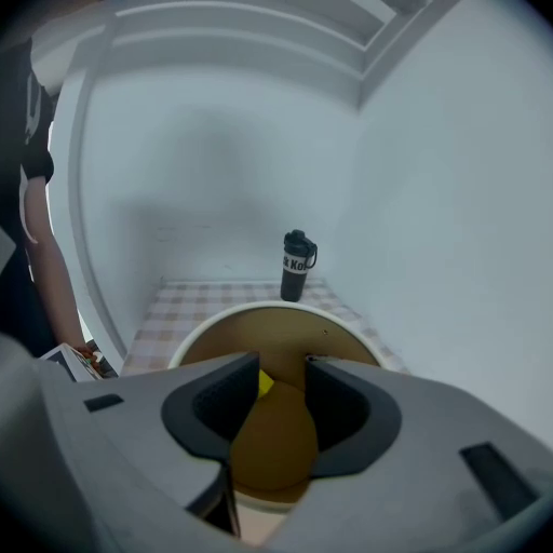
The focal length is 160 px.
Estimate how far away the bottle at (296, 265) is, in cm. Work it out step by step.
Physical span ≈ 8.4 cm
Edge pixels: (283, 265), (312, 267)
Span in pixels = √((312 − 283)² + (267 − 265)²) = 29 px
Depth = focal length × physical span ÷ span in pixels = 160 × 8.4 ÷ 29 = 46.3 cm
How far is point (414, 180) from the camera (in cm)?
30.7
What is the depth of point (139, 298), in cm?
51.7
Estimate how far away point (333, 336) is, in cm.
17.9
